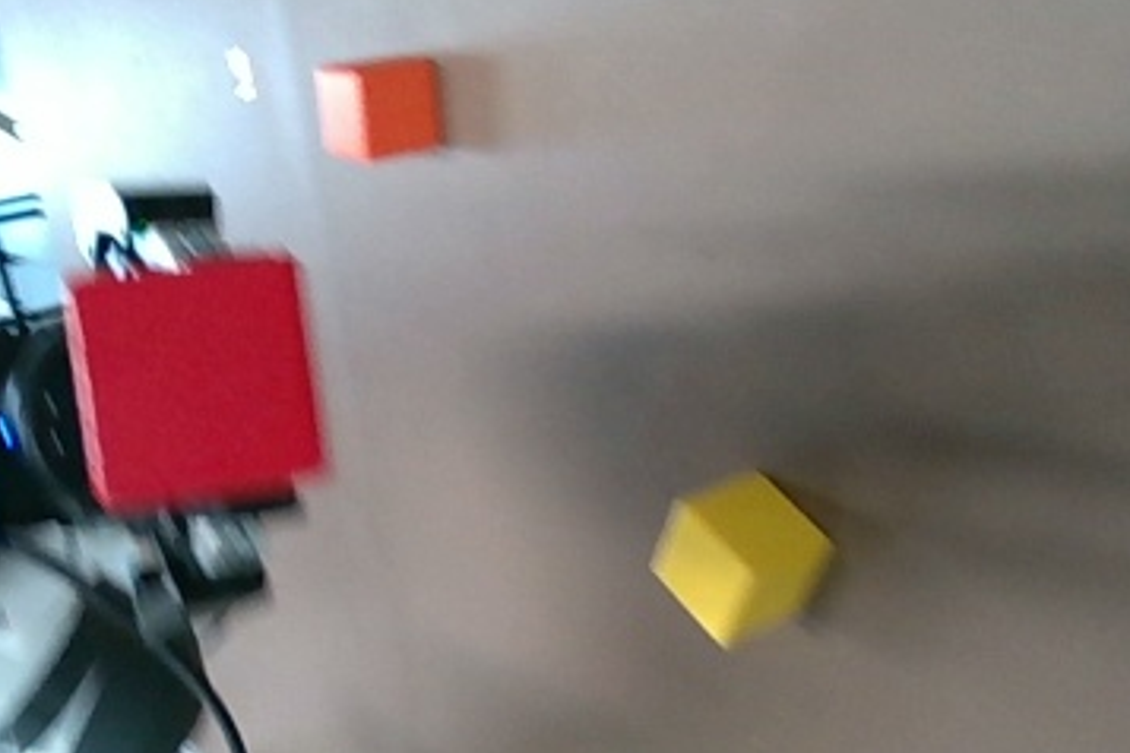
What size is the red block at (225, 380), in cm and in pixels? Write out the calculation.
True size: about 4.1 cm
Edges: (80, 401), (312, 369)
Size in the image = sqrt((312 - 80)^2 + (401 - 369)^2) = 234 px
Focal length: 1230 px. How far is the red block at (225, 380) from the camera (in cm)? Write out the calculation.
Depth = focal length * true size / size in the image = 1230 * 4.1 / 234 = 21.6 cm
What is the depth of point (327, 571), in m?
1.070
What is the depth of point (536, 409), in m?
0.705
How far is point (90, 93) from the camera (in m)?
1.228
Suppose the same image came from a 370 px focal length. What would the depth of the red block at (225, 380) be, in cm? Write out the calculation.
Depth = focal length * true size / size in the image = 370 * 4.1 / 234 = 6.5 cm
